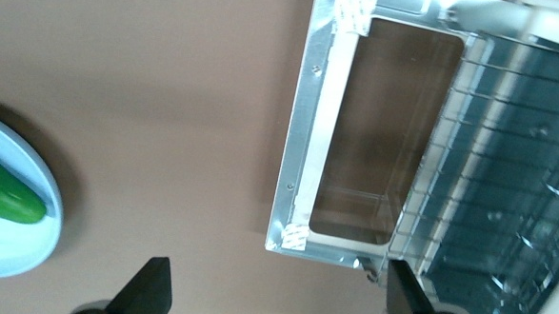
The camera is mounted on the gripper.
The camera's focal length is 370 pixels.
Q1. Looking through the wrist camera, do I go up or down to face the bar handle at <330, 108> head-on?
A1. In this camera frame, the fingers aim at the bar handle at <330, 108> once they move up.

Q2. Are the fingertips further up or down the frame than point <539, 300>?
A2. In the frame, the fingertips appear further up.

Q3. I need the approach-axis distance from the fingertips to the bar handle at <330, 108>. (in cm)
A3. Along the tool axis, the bar handle at <330, 108> sits beyond the tool tip by 18.1 cm.

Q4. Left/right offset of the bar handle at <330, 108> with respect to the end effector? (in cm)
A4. Centering the tool tip on the bar handle at <330, 108> calls for a sideways translation of 2.8 cm right.

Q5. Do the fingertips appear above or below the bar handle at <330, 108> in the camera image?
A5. In the camera image, the fingertips are below the bar handle at <330, 108>.

